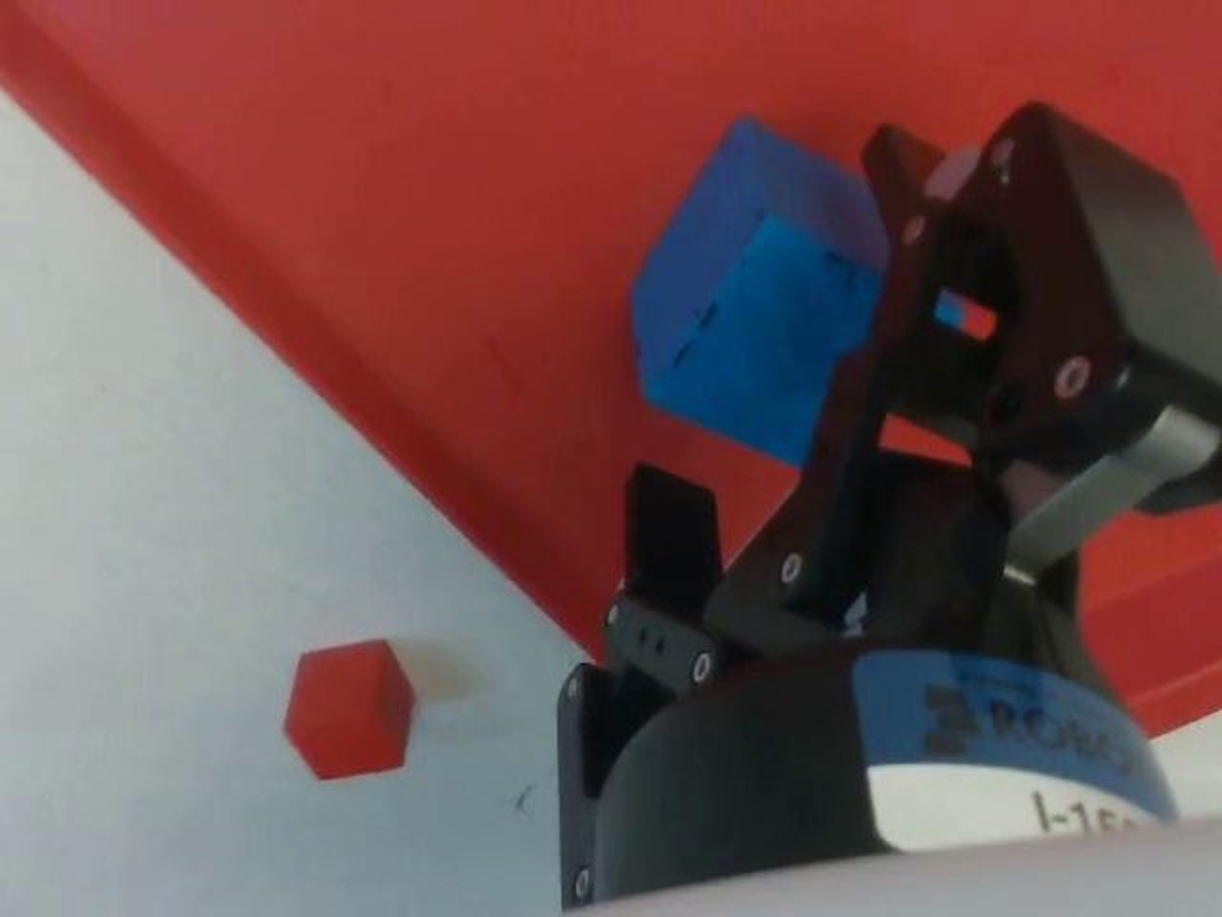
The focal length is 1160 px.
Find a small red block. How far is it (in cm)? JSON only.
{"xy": [350, 705], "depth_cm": 34.9}
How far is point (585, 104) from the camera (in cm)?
25.4
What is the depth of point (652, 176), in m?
0.265
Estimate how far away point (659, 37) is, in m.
0.245
